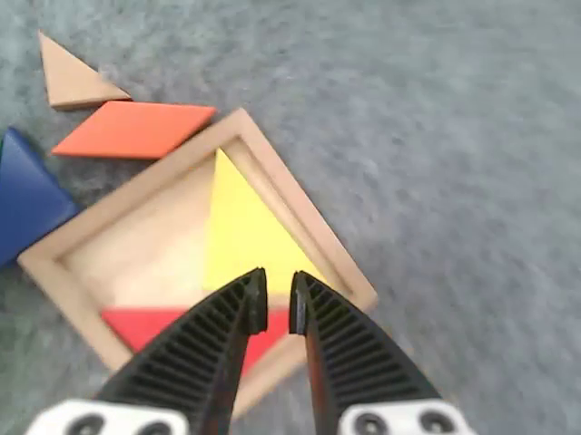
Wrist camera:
From the surface at (310, 156) to the yellow triangle near (243, 237) it is 5.6 cm.
The yellow triangle near (243, 237) has a depth from the camera of 20.2 cm.
The image puts the surface at (179, 267) at a depth of 19.9 cm.
